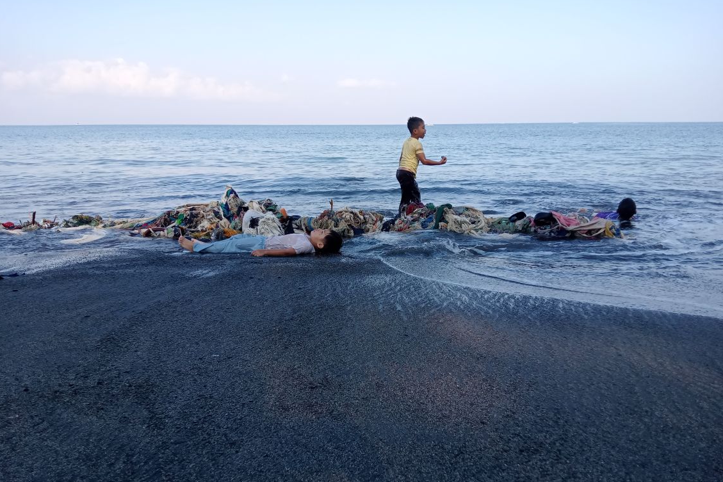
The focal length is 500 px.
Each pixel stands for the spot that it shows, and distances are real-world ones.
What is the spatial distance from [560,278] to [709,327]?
6.59 ft

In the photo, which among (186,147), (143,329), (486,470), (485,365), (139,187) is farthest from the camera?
(186,147)

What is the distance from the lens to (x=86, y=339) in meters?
4.05

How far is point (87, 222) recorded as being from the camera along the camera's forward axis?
10.6 m

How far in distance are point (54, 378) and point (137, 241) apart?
5884 mm

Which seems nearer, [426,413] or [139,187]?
[426,413]

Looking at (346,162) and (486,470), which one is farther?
(346,162)

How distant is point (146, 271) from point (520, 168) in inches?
953

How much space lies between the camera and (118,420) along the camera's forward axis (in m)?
2.88

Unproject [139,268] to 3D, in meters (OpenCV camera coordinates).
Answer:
(-2.88, 0.36, 6.53)

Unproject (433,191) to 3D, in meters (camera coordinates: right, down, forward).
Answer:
(2.74, -1.86, 19.00)

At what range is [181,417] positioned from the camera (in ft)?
9.65

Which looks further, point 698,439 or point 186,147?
point 186,147

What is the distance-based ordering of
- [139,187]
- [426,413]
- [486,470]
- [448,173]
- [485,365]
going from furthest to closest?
[448,173], [139,187], [485,365], [426,413], [486,470]

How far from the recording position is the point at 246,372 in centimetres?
351

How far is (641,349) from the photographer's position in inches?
154

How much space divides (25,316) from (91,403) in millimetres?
2100

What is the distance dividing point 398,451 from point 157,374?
71.3 inches

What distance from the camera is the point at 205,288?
5.61 metres

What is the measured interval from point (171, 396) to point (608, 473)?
2515 mm

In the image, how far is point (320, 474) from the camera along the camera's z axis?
246 centimetres

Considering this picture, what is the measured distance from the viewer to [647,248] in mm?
8054

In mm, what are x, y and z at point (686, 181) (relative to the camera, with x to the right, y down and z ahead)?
(12131, -2222, 18778)
